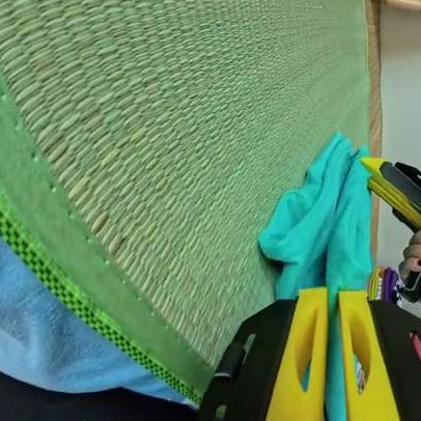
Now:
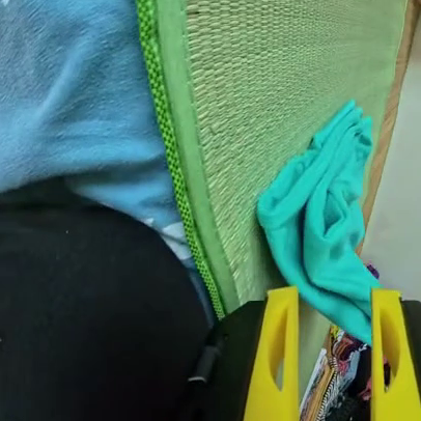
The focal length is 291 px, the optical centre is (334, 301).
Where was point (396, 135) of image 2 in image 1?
[385, 136]
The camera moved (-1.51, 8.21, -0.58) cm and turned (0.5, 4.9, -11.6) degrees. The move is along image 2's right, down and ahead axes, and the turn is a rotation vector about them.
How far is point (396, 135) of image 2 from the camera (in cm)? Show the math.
In image 1: (385, 136)
Lens distortion: too large to triangulate
Estimated depth ≈ 104.3 cm
